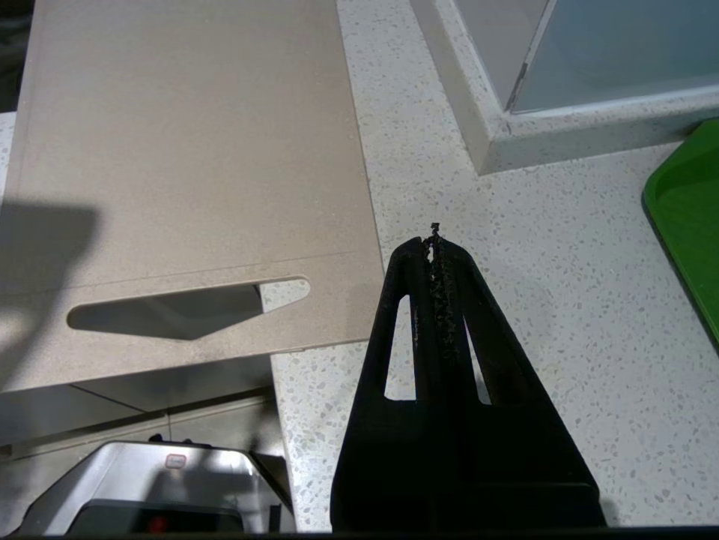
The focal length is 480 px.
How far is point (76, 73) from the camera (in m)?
0.364
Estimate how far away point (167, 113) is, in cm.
35.0
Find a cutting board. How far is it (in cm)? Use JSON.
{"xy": [188, 151], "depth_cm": 33.8}
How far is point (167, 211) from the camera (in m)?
0.322
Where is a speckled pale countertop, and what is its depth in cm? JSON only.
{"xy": [577, 316], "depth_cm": 30.3}
